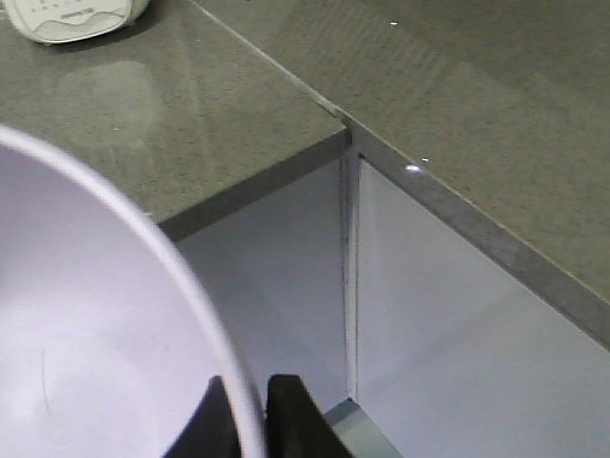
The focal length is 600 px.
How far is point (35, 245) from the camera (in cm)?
14.7
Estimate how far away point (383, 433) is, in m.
1.071
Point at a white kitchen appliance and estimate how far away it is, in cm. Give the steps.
Position in the image: (45, 21)
Edges: (12, 21), (132, 21)
Apparent size = 132 - 12 = 120 px
True size: about 15.8 cm
Depth = focal length * true size / apparent size = 600 * 15.8 / 120 = 79.0 cm
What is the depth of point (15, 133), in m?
0.119
